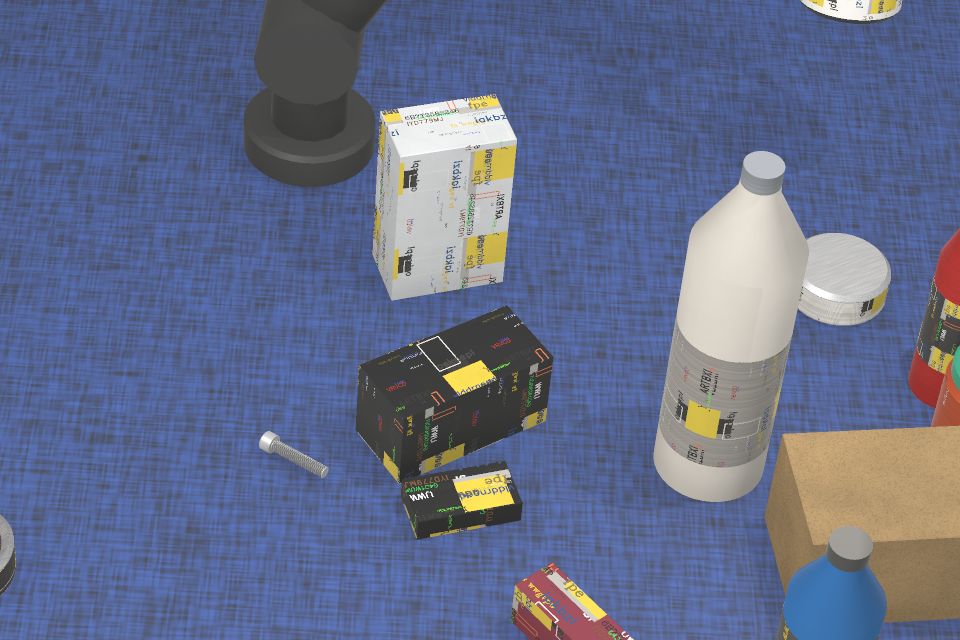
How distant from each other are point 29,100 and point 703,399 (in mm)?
720

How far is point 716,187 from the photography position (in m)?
2.347

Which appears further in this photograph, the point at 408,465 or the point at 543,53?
the point at 543,53

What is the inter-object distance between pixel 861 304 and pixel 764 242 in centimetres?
32.6

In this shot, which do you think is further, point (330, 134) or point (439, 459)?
point (330, 134)

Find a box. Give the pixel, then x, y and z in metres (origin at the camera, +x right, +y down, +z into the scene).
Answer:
(461, 499), at (-0.014, 0.137, 2.036)

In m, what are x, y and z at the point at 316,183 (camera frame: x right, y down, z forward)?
(-0.141, -0.118, 2.304)

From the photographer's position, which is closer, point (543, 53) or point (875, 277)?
point (875, 277)

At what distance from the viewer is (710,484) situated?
2067mm

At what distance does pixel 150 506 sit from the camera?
6.688 ft

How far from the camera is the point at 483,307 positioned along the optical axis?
2219mm

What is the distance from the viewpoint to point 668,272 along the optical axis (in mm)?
2265

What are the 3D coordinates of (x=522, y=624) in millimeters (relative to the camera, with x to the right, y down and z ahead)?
(31, 225, 1969)

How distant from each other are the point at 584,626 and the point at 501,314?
29.4cm

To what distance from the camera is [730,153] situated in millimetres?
2381

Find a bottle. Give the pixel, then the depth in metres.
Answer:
(731, 338), 1.956 metres

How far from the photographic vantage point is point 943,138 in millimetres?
2416

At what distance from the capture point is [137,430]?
209.4 cm

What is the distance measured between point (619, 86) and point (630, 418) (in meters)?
0.418
